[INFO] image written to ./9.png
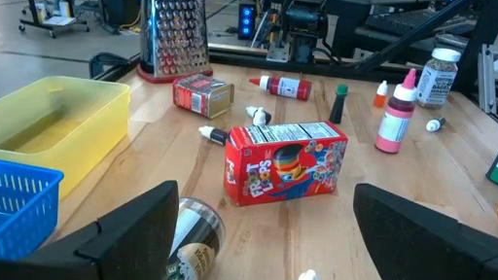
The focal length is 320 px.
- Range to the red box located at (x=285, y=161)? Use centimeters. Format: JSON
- {"estimate_cm": 30.0}
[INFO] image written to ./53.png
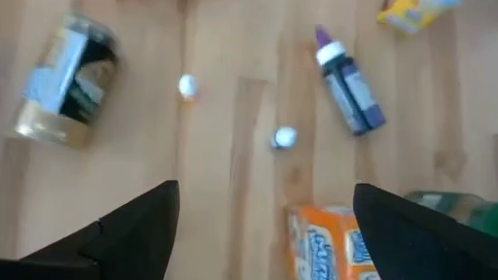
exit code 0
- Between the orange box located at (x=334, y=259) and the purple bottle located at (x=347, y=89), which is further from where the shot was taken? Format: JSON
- {"estimate": "purple bottle"}
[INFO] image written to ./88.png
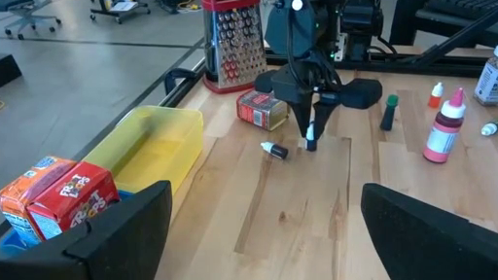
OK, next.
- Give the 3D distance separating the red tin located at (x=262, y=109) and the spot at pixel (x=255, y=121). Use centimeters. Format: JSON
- {"estimate_cm": 2.6}
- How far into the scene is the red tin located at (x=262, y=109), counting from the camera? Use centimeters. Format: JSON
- {"estimate_cm": 49.7}
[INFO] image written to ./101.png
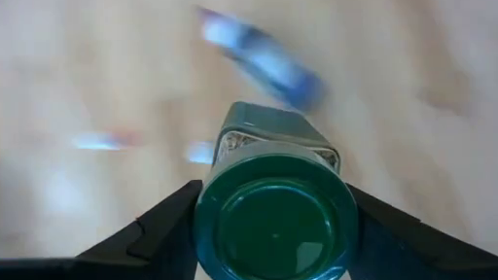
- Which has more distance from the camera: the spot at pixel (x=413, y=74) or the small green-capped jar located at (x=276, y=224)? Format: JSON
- {"estimate": "spot at pixel (x=413, y=74)"}
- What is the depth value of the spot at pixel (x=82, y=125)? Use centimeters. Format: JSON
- {"estimate_cm": 32.8}
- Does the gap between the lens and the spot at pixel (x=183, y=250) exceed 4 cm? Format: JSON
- {"estimate": true}
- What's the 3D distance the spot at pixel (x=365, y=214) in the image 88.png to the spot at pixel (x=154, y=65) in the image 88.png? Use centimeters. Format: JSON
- {"estimate_cm": 252.7}
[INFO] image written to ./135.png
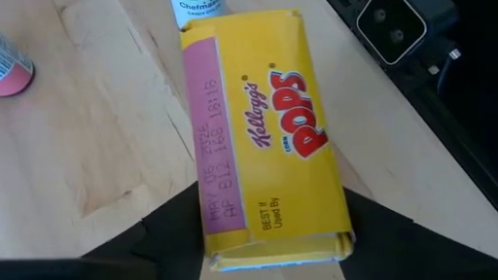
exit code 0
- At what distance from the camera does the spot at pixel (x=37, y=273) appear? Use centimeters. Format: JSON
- {"estimate_cm": 3.4}
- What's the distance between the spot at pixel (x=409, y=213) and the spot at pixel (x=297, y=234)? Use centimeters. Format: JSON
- {"estimate_cm": 16.1}
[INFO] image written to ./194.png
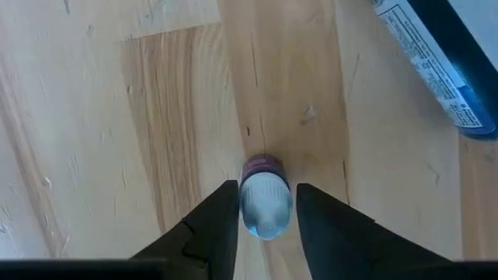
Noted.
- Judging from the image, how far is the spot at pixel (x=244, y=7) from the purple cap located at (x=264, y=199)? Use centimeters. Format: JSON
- {"estimate_cm": 7.3}
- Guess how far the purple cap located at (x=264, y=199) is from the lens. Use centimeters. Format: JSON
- {"estimate_cm": 10.5}
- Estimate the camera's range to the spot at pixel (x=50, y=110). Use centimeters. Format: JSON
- {"estimate_cm": 13.2}
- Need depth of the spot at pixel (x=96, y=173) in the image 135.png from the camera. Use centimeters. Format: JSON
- {"estimate_cm": 20.6}
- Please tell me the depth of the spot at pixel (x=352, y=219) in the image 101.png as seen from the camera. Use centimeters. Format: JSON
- {"estimate_cm": 8.1}
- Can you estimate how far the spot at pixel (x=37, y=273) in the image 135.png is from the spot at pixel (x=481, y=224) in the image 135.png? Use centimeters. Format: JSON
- {"estimate_cm": 25.0}
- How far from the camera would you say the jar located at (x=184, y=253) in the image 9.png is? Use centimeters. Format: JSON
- {"estimate_cm": 21.0}
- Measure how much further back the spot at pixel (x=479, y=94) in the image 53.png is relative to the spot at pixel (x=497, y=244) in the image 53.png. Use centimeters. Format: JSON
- {"estimate_cm": 30.0}
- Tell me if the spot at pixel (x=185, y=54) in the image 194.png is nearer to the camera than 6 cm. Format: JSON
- {"estimate": false}
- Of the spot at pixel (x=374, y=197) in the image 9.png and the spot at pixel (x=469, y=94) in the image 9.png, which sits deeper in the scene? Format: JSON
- {"estimate": "spot at pixel (x=469, y=94) in the image 9.png"}
